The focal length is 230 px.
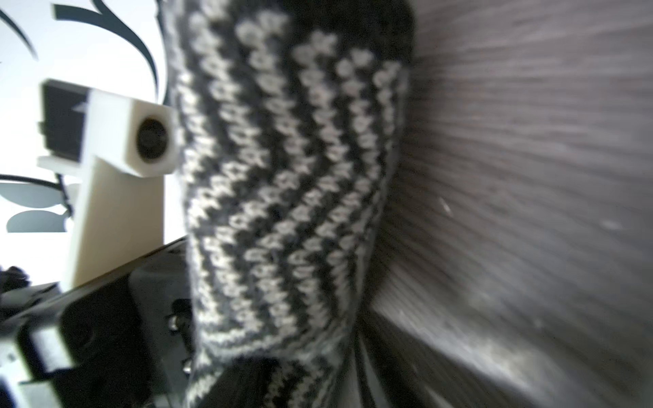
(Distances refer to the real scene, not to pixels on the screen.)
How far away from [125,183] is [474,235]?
13.5cm

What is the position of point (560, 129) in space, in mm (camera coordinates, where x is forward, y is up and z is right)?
(42, 13, 44)

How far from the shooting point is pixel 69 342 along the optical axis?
78 mm

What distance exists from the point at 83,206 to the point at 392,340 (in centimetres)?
13.0

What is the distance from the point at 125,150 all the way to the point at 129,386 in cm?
9.4

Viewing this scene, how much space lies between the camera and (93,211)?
0.314 ft

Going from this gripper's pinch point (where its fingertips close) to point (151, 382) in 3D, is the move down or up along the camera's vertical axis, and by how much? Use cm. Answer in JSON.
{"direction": "down", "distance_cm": 2.6}

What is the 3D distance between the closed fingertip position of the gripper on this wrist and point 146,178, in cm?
10.6

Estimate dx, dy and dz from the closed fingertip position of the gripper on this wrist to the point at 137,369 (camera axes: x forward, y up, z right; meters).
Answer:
(0.005, -0.017, -0.081)

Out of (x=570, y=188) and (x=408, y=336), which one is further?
(x=408, y=336)

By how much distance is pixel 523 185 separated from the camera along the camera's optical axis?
47mm

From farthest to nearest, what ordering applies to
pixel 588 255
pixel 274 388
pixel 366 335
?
pixel 366 335 → pixel 274 388 → pixel 588 255

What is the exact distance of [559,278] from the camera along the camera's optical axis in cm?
4.3

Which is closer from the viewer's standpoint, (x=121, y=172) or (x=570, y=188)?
(x=570, y=188)

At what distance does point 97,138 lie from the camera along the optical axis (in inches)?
3.44

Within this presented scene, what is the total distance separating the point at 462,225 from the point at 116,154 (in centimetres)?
12.4

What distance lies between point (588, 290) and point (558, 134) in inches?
1.03

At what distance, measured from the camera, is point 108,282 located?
9.2cm

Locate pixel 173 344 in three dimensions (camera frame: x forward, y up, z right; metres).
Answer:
(0.099, -0.057, -0.063)

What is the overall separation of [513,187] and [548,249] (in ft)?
0.042

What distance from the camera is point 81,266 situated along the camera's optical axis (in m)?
0.098

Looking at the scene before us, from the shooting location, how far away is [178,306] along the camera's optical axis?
0.321 feet

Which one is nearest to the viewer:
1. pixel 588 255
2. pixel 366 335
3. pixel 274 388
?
pixel 588 255

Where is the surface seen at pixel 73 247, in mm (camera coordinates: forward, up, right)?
(95, -16, -102)

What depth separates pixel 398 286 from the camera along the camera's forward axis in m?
0.079

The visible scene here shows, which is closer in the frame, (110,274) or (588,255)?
(588,255)

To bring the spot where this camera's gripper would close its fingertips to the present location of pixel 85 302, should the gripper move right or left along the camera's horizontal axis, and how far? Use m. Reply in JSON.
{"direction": "left", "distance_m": 0.086}
